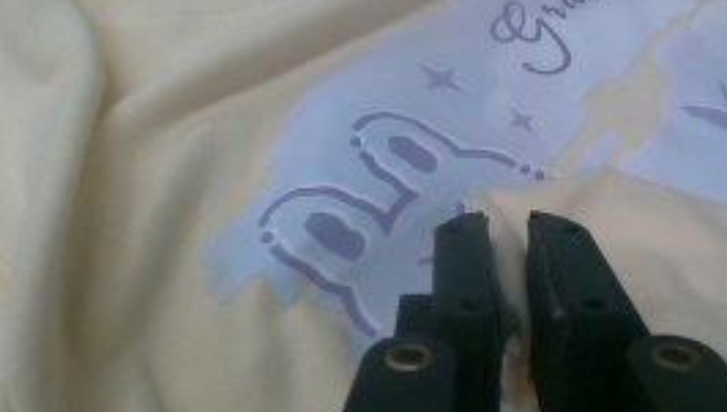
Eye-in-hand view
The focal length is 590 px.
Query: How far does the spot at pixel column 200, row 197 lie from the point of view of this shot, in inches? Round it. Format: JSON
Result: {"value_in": 6}
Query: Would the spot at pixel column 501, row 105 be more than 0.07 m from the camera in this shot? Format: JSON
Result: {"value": true}
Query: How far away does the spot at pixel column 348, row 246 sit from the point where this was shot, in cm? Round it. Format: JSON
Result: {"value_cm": 13}
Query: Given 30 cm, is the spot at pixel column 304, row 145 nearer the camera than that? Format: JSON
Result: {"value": true}
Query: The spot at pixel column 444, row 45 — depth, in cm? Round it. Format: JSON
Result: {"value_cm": 17}
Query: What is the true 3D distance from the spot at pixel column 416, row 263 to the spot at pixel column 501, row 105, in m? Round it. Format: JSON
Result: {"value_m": 0.05}
